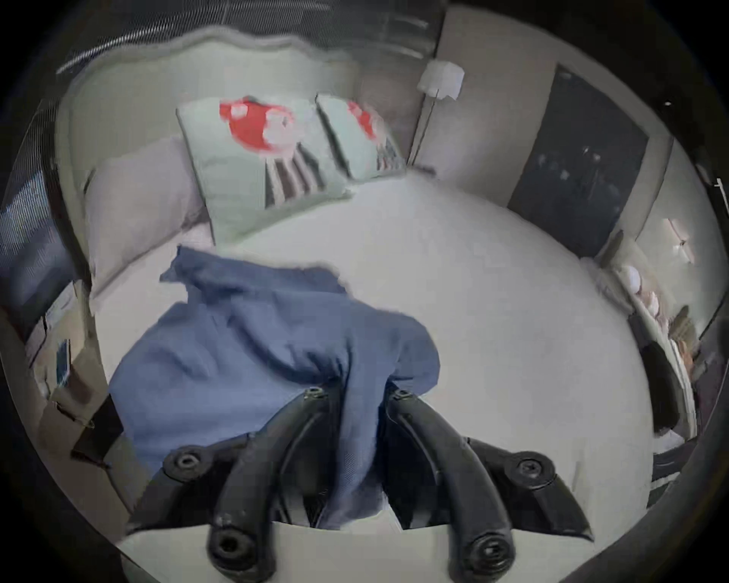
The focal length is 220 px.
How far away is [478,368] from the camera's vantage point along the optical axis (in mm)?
281

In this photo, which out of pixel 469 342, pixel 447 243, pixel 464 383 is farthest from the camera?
pixel 447 243

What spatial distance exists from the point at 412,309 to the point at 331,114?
0.789 metres

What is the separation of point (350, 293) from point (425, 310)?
126 millimetres

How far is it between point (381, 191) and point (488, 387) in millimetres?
689

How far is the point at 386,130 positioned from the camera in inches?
32.50

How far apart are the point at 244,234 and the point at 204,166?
0.605 feet

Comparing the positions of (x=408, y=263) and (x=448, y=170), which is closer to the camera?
(x=408, y=263)

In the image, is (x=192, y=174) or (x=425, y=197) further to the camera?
(x=425, y=197)

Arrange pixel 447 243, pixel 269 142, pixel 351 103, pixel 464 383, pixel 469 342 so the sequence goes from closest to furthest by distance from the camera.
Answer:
pixel 464 383, pixel 469 342, pixel 269 142, pixel 447 243, pixel 351 103

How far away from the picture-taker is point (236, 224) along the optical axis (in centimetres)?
38.3

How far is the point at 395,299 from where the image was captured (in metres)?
0.353

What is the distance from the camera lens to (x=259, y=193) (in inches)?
15.55

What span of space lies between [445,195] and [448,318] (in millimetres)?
751

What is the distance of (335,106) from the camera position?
0.636 metres

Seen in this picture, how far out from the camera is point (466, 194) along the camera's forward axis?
1.000 meters

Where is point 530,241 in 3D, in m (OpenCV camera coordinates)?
(0.718, -0.215, 0.739)

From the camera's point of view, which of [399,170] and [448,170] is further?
[448,170]

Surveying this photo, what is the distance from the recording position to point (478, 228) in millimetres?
662

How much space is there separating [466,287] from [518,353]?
16.8 cm

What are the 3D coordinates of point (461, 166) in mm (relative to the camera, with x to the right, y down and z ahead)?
(1155, -1495, 2142)

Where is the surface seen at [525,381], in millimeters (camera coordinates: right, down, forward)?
(264, 149, 271)

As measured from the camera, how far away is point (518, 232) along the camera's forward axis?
76.9 cm
